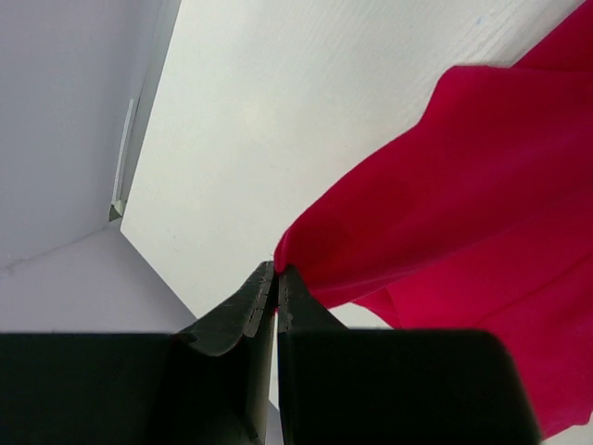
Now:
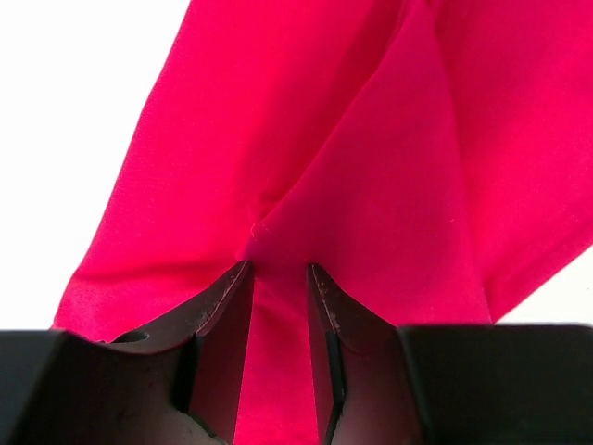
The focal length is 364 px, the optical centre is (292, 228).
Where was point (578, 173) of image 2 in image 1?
out of view
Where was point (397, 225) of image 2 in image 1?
out of view
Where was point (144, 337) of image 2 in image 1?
on the gripper
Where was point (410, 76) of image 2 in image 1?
out of view
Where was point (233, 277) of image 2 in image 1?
on the gripper
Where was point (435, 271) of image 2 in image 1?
out of view
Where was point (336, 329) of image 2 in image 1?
on the gripper
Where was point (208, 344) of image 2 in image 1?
on the gripper
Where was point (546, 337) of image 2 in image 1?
on the gripper
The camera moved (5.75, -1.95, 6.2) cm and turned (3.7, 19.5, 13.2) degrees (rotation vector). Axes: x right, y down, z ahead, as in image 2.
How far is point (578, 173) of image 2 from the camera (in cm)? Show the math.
Match in image 1: out of view, so can't triangulate
Estimated depth: about 13.5 cm
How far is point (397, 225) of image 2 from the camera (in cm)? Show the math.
Match in image 1: out of view, so can't triangulate
Estimated depth: about 14.7 cm
